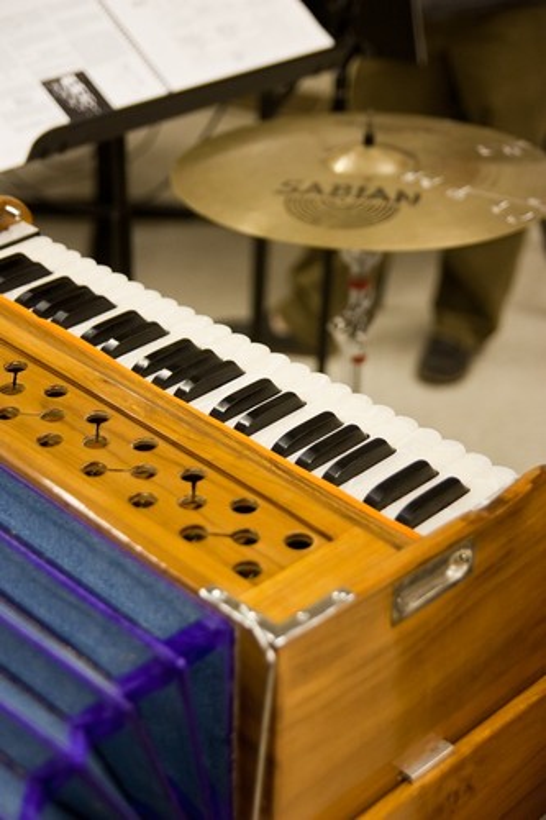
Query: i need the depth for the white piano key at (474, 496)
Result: 1.36 m
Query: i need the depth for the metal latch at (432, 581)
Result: 1.26 m
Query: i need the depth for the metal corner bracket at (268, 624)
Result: 1.18 m
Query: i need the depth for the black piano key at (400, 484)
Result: 1.35 m
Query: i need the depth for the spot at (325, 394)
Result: 1.46 m
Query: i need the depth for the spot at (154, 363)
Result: 1.50 m
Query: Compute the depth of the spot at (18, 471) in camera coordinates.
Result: 1.29 m
